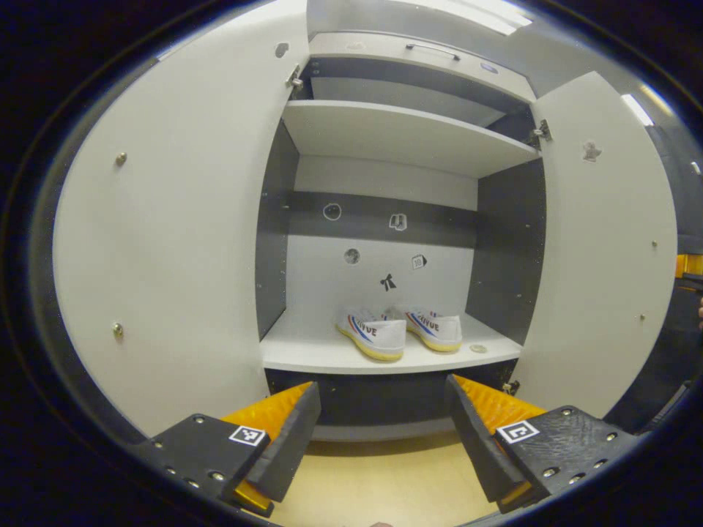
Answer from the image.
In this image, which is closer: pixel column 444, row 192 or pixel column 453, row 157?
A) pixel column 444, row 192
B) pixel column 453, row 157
B
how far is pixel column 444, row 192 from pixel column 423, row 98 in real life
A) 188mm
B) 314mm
B
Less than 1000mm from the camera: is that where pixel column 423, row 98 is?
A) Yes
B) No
A
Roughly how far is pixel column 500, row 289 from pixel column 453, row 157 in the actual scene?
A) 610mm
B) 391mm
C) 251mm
B
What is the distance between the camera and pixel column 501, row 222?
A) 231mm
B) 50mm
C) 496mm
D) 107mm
C
